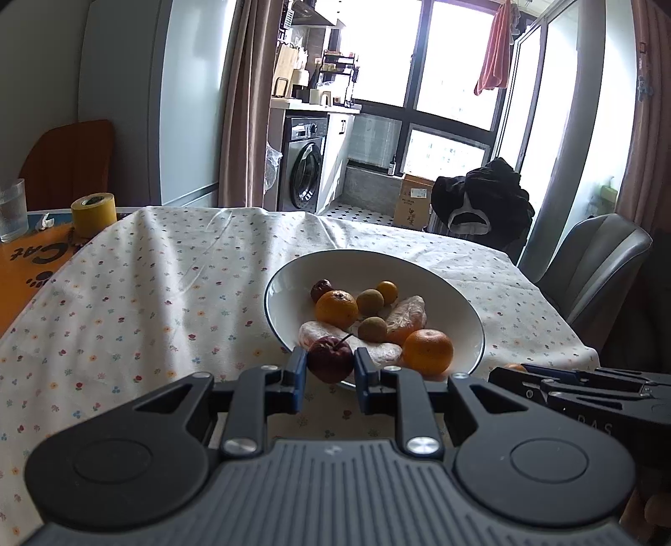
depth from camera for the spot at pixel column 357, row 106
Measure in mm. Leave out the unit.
2475
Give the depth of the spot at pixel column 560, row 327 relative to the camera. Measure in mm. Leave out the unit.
356
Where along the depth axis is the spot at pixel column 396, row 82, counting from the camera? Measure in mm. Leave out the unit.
2333
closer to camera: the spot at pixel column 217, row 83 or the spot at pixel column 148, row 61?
spot at pixel column 148, row 61
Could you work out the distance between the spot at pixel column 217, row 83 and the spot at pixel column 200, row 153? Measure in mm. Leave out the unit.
271
